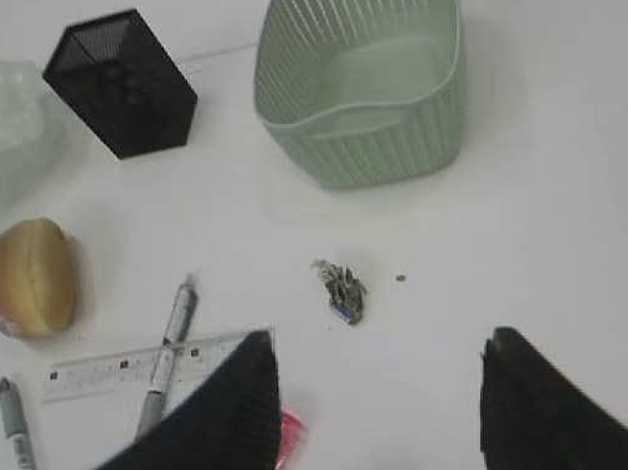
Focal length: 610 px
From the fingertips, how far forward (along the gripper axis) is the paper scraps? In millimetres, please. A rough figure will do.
256 mm.
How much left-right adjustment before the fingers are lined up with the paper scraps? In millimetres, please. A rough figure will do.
Left by 20 mm.
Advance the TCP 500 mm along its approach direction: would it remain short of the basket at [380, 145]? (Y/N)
N.
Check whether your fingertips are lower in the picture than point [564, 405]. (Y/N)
N.
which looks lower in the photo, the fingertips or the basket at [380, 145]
The fingertips.
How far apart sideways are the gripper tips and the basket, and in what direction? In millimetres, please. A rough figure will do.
Right by 8 mm.
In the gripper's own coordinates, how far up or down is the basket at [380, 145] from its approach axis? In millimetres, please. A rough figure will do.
Down by 55 mm.
